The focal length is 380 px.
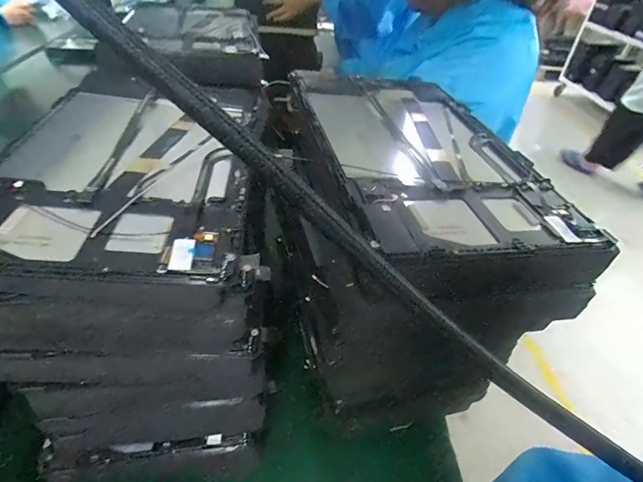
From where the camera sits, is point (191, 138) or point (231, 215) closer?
point (231, 215)

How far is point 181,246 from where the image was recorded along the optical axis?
0.197 meters

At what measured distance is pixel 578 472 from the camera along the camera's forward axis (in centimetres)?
25.4

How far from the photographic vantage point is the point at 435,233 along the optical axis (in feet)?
0.662

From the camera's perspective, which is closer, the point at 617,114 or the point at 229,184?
the point at 229,184

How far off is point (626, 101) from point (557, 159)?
1.281 ft

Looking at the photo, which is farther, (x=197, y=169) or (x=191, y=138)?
(x=191, y=138)

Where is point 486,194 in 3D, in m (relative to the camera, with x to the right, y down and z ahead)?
(0.104, -0.029, 0.239)

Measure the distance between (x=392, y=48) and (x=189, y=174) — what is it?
27.00 inches

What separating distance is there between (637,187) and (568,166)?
13.23 inches

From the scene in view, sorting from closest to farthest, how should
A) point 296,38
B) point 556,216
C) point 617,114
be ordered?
point 556,216
point 296,38
point 617,114

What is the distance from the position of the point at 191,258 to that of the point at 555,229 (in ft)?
0.668

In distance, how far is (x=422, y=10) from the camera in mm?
674

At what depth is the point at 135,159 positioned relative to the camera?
251mm

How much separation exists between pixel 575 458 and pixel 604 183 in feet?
7.639

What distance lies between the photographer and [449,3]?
0.629m

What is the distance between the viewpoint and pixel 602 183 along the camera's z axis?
6.829ft

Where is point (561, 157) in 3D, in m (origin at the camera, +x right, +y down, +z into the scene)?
(1.364, -0.473, 2.153)

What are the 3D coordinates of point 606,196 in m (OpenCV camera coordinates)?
(1.600, -0.253, 2.132)

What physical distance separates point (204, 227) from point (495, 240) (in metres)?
0.160

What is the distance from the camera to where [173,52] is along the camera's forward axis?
0.372 metres

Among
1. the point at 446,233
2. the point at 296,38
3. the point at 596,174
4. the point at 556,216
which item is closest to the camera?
the point at 446,233

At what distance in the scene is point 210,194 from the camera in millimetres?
235
